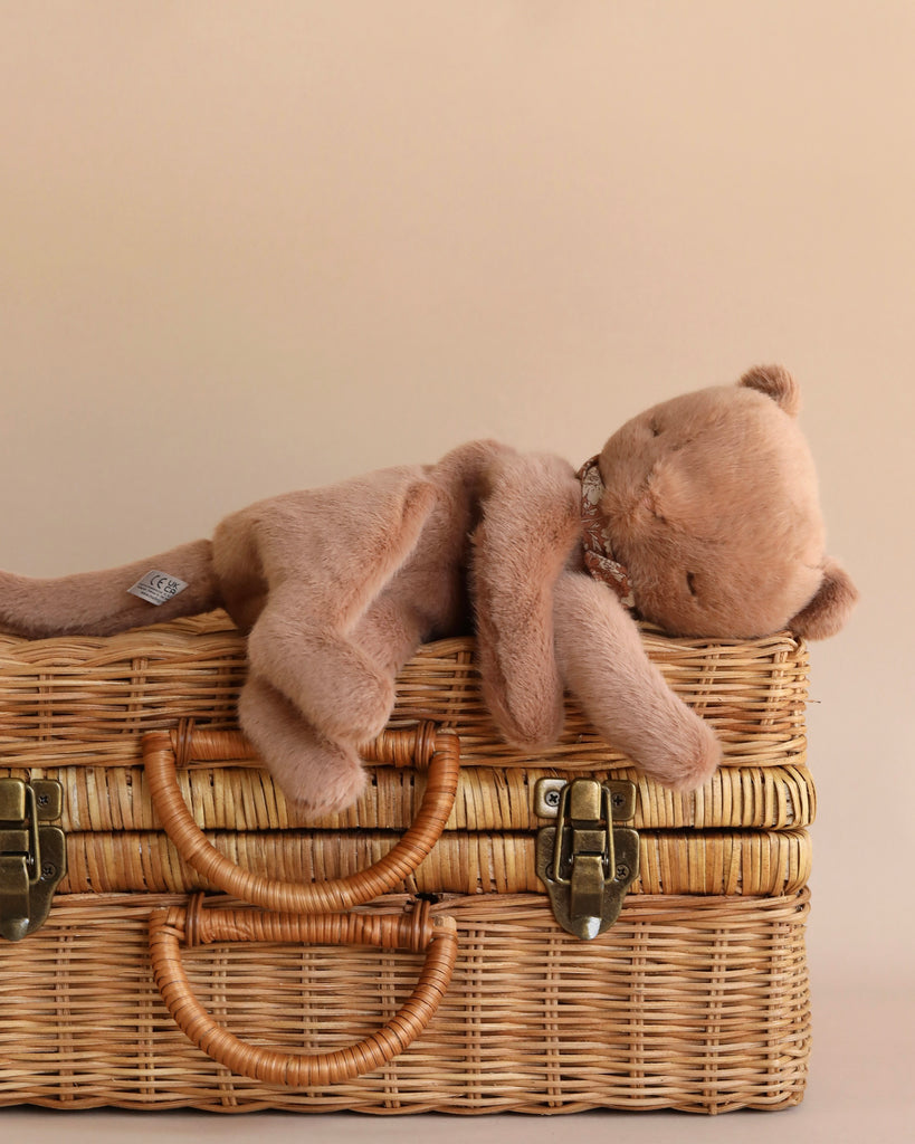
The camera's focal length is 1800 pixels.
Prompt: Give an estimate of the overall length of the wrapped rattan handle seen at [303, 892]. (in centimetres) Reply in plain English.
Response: I'd guess 11.1 cm.

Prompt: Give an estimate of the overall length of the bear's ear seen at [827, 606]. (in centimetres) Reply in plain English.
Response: I'd guess 3.2 cm.

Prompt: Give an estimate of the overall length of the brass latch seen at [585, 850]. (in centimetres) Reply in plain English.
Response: I'd guess 6.2 cm.

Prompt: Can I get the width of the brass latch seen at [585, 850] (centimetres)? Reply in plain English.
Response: Just about 4.0 cm.

